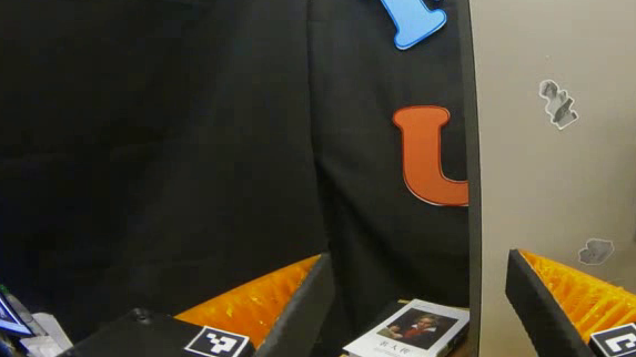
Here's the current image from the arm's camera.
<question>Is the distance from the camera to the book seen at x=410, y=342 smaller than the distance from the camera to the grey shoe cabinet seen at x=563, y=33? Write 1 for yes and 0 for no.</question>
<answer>0</answer>
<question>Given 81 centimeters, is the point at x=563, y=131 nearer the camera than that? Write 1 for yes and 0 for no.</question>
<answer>1</answer>
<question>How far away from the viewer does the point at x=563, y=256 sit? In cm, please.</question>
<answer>37.5 centimeters</answer>
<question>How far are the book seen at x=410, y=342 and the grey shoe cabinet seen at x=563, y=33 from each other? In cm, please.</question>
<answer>72.3 centimeters</answer>
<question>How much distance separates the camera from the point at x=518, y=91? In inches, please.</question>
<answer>13.8 inches</answer>
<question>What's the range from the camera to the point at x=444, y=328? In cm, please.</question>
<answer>72.0 centimeters</answer>
